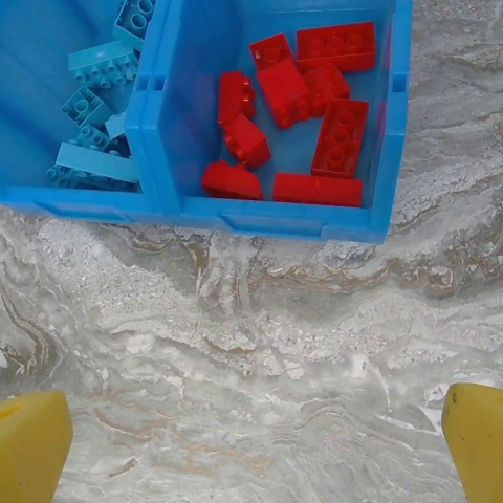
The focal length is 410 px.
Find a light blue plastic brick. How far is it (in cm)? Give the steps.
Location: (86, 109)
Endpoints: (75, 123), (100, 98)
Span in pixels = √((100 − 75)² + (123 − 98)²) = 35 px
Real span ≈ 3.3 cm
Depth = focal length × real span ÷ span in pixels = 410 × 3.3 ÷ 35 = 38.7 cm
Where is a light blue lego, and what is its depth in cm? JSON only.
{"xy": [107, 65], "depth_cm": 36.8}
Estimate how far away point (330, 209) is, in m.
0.27
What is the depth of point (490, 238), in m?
0.30
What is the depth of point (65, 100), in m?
0.38
